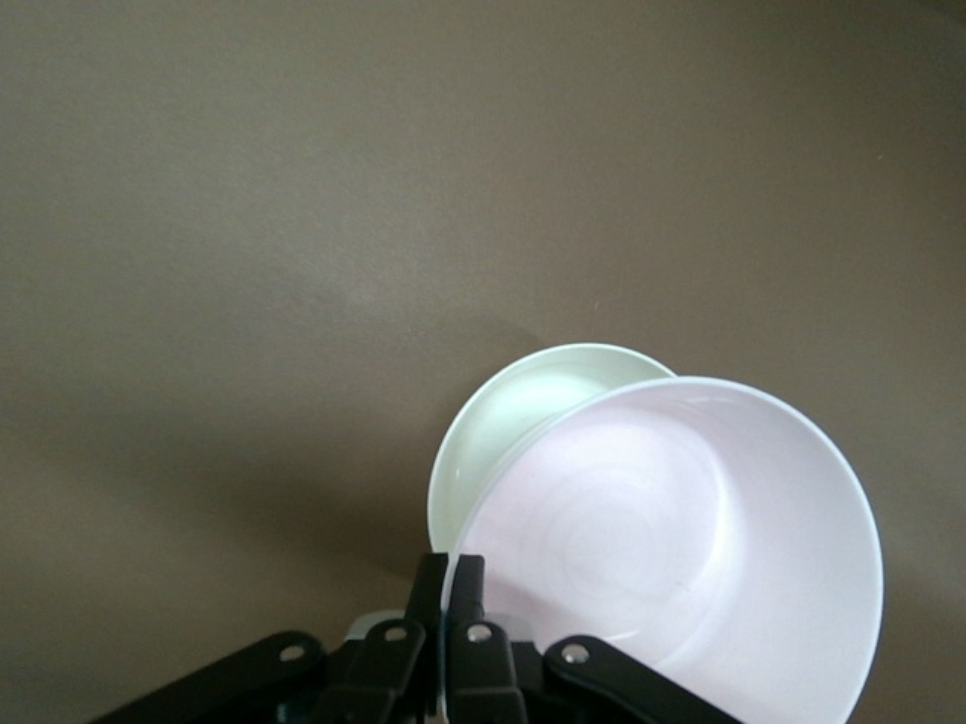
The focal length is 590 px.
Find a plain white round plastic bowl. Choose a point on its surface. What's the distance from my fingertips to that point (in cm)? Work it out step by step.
Where the fingertips would meet: pixel (451, 589), depth ≈ 16.4 cm
Plain white round plastic bowl: pixel (682, 521), depth ≈ 18.6 cm
Ahead = object depth − fingertip depth = 18.6 − 16.4 = 2.2 cm
Right of the fingertips ≈ 7.3 cm
Down from the fingertips ≈ -1.4 cm
Total distance = √(ahead² + right² + down²) = √(2.2² + 7.3² + (-1.4)²) = 7.8 cm
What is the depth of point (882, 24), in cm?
28.3
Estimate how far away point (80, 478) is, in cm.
22.3
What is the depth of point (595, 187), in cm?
25.9
